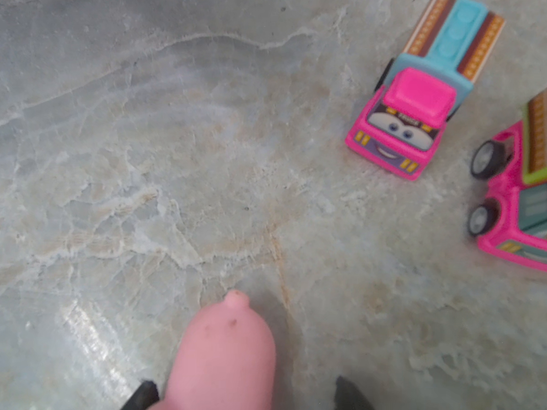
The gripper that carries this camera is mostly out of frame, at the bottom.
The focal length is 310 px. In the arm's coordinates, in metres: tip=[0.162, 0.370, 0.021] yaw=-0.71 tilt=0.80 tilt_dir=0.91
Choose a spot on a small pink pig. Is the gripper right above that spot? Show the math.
Small pink pig: at (223, 395)
Spot straight below the gripper: (243, 397)
Gap right in the picture ≈ -0.004 m
Gap up in the picture ≈ 0.003 m
Picture right, in the arm's axes = (cos(yaw), sin(yaw)) = (cos(-0.71), sin(-0.71)) = (0.758, -0.652)
Picture up, in the arm's axes = (-sin(yaw), cos(yaw)) = (0.652, 0.758)
Move = gap right × picture right + gap up × picture up = -0.004 × (0.758, -0.652) + 0.003 × (0.652, 0.758) = (-0.001, 0.005) m
Goal = tip + move = (0.162, 0.370) + (-0.001, 0.005) = (0.161, 0.375) m
Length of the move = √((-0.001)² + 0.005²) = 0.005 m
Lined up (within 0.02 m)? 0.005 < 0.02, so yes
